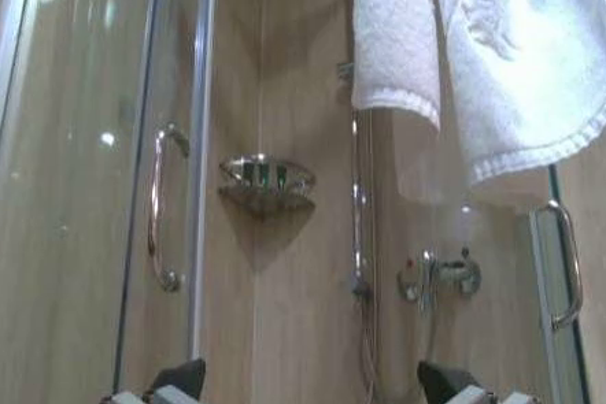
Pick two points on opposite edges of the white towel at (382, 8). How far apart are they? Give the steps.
Real size ~ 8.8 cm
Edges: (354, 8), (433, 8)
Apparent size = 433 - 354 = 79 px
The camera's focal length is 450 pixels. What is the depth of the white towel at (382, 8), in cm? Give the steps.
Distance = focal length * real size / apparent size = 450 * 8.8 / 79 = 50.1 cm
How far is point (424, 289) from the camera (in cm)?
108.0
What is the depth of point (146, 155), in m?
0.529
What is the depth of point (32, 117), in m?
0.751
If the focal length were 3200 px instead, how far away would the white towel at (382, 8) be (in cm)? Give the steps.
Distance = focal length * real size / apparent size = 3200 * 8.8 / 79 = 356.5 cm
